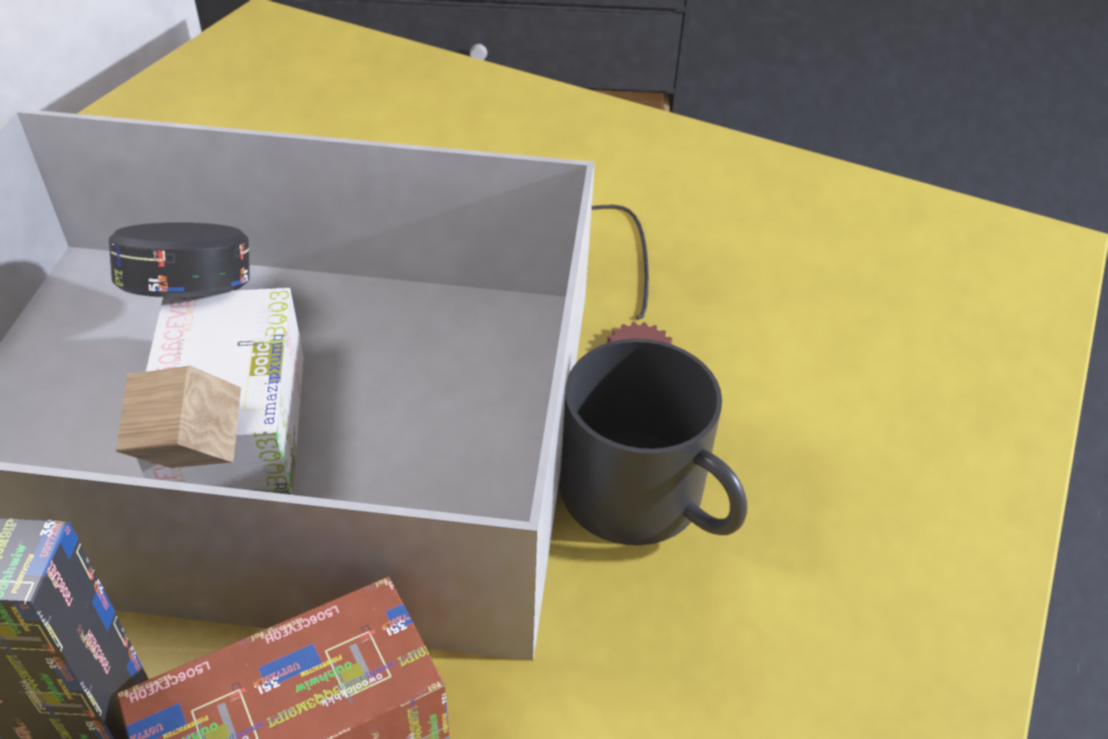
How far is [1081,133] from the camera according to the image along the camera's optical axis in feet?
7.41

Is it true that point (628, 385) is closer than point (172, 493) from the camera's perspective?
No

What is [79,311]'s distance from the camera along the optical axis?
74.0 centimetres

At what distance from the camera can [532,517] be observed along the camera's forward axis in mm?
483

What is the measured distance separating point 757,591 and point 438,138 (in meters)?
0.51

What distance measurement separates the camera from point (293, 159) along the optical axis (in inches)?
27.89

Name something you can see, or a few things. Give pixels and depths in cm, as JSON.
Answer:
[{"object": "mug", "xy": [645, 415], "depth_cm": 66.3}]

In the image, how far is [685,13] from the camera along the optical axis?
5.436 ft

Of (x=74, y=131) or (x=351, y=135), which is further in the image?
(x=351, y=135)

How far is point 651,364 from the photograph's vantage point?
2.066 ft

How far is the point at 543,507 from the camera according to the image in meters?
0.50

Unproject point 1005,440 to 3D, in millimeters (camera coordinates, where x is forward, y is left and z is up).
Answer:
(687, -299, -47)

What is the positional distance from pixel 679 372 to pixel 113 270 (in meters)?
0.36

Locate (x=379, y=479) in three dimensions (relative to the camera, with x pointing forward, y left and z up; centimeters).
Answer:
(64.3, 10.8, -6.8)

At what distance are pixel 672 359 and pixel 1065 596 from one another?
42.22 inches

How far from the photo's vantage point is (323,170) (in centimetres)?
71.2

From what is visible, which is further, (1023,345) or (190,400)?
(1023,345)

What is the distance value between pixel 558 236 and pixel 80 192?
348mm
